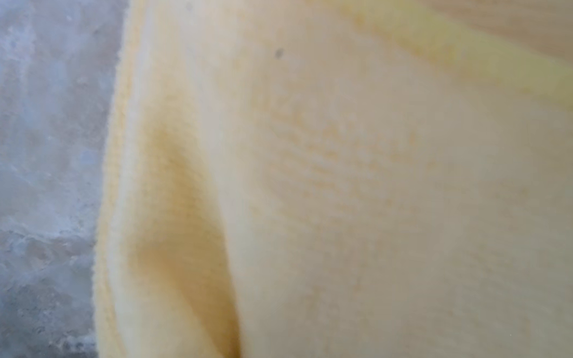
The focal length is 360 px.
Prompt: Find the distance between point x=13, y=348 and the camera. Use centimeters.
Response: roughly 13.8 centimeters

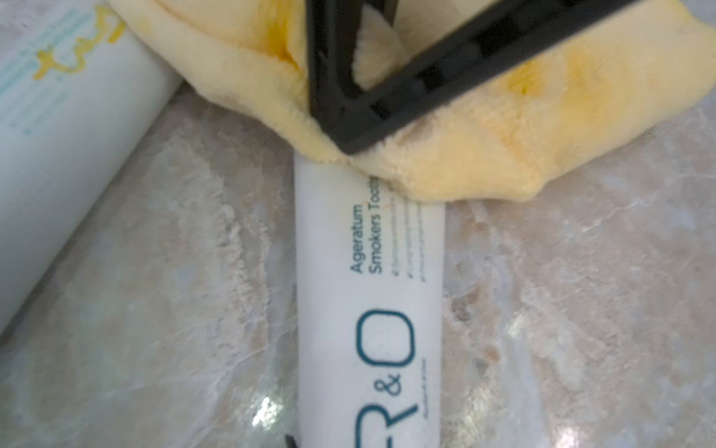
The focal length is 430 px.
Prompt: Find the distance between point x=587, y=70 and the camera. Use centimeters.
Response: roughly 12.1 centimeters

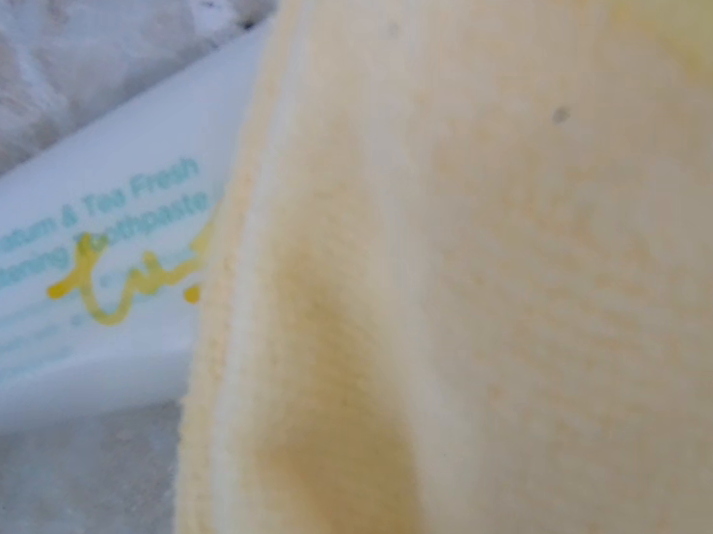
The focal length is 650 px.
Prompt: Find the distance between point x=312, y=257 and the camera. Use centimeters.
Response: roughly 7.5 centimeters

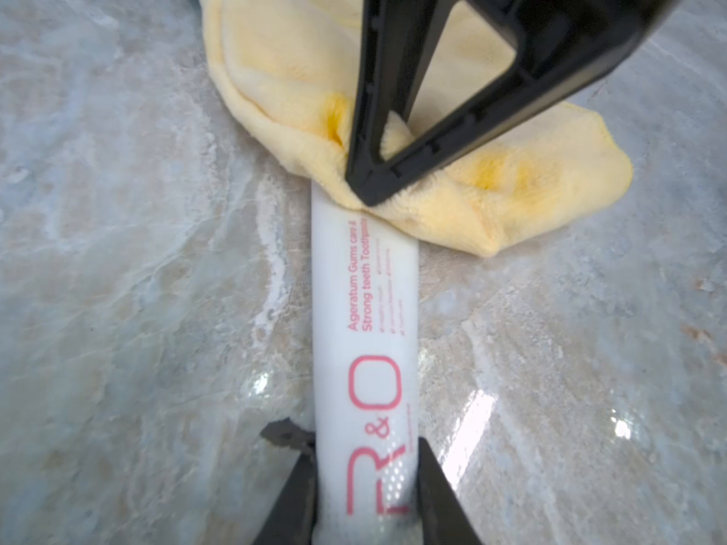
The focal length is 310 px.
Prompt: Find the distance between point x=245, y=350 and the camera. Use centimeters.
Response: roughly 10.7 centimeters

